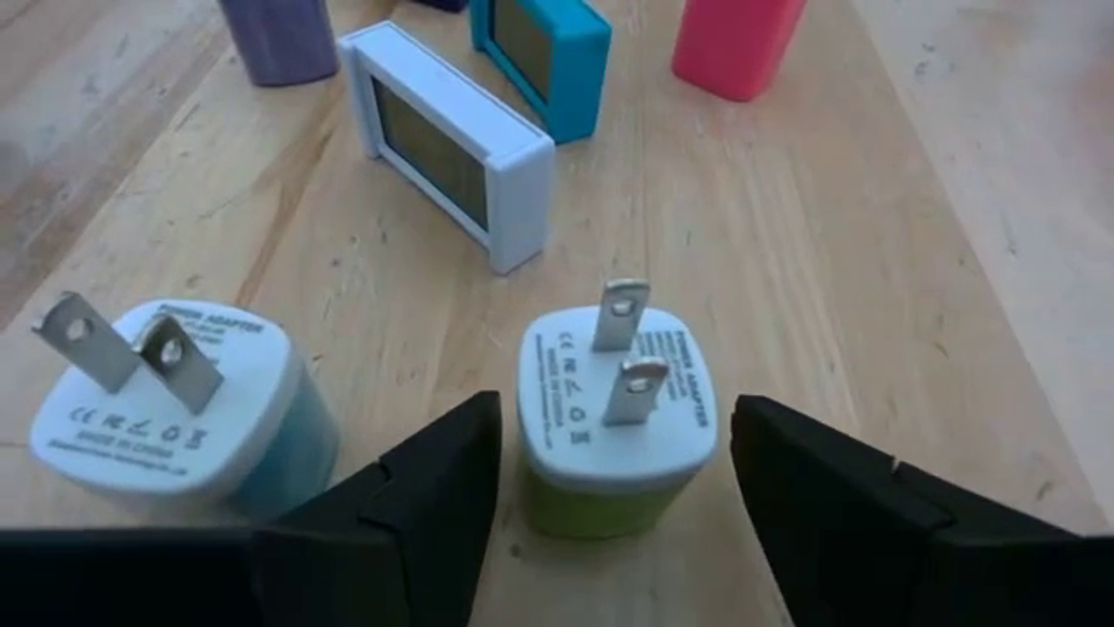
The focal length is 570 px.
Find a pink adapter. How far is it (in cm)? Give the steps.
Location: (740, 44)
Endpoints: (674, 51), (785, 51)
Size in pixels = 785 − 674 = 111 px
Physical size ≈ 3.6 cm
Depth = focal length × physical size ÷ size in pixels = 570 × 3.6 ÷ 111 = 18.5 cm
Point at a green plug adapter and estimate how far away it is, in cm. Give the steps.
Location: (615, 418)
Endpoints: (519, 415), (714, 401)
Size in pixels = √((714 − 519)² + (415 − 401)²) = 196 px
Physical size ≈ 3.0 cm
Depth = focal length × physical size ÷ size in pixels = 570 × 3.0 ÷ 196 = 8.7 cm
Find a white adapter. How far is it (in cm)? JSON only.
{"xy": [166, 410], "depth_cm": 7.9}
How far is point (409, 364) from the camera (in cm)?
12.4
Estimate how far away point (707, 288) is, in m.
0.144
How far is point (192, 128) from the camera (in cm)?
16.5
